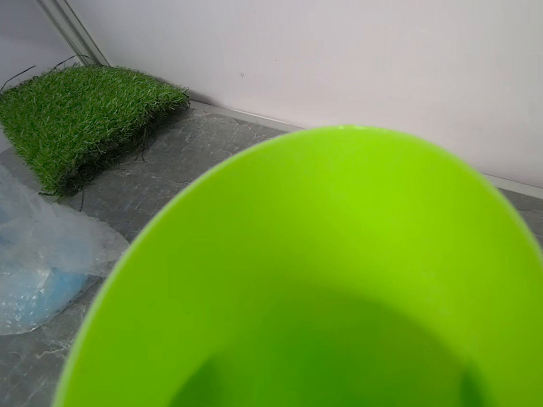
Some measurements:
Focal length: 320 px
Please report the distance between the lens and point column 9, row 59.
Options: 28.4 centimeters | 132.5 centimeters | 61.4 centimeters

61.4 centimeters

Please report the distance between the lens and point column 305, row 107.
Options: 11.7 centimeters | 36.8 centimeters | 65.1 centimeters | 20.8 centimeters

36.8 centimeters

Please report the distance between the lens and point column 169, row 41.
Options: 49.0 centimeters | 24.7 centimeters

49.0 centimeters

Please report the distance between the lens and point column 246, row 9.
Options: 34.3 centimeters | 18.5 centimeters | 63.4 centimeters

34.3 centimeters

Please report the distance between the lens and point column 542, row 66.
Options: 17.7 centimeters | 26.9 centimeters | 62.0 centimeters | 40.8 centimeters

17.7 centimeters

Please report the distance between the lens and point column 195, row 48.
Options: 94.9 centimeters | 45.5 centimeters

45.5 centimeters

